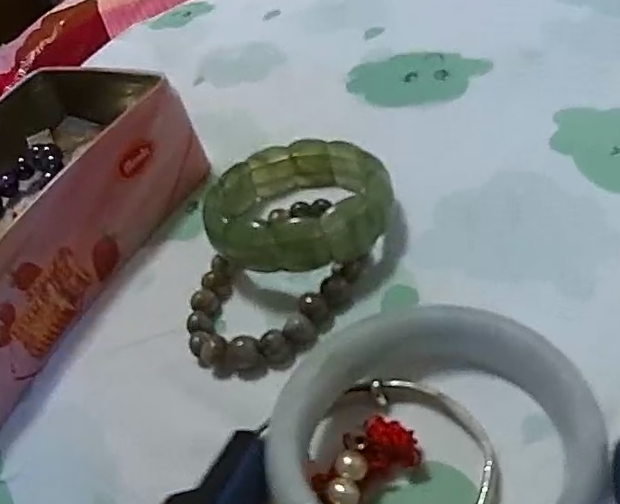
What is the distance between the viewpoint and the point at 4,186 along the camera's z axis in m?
0.271

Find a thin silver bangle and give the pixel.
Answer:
[479, 465]

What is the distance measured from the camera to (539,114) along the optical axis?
0.184 m

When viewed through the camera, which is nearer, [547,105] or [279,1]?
[547,105]

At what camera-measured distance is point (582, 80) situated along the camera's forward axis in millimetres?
189

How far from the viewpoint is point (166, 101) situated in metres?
0.206

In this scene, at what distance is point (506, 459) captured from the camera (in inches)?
4.41

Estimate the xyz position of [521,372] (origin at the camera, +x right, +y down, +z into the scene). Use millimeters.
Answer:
(49, 28, 121)

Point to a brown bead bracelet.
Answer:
[254, 330]

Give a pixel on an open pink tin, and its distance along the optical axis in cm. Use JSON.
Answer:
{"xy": [29, 303], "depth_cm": 17.9}

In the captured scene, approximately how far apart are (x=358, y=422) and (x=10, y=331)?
12.8 cm

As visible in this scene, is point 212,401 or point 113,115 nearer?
point 212,401

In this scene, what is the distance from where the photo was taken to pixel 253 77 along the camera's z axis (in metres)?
0.276

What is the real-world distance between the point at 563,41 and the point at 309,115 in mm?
116

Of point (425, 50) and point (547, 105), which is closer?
point (547, 105)

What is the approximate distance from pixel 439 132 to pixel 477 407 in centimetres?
11.0

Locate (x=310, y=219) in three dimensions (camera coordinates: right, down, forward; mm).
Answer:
(0, -9, 157)

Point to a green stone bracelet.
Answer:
(299, 204)

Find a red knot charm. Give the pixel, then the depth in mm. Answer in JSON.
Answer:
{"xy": [389, 438], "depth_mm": 117}

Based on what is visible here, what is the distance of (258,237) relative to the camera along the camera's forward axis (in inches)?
6.32

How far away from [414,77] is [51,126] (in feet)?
0.720

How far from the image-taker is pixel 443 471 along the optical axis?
0.116m
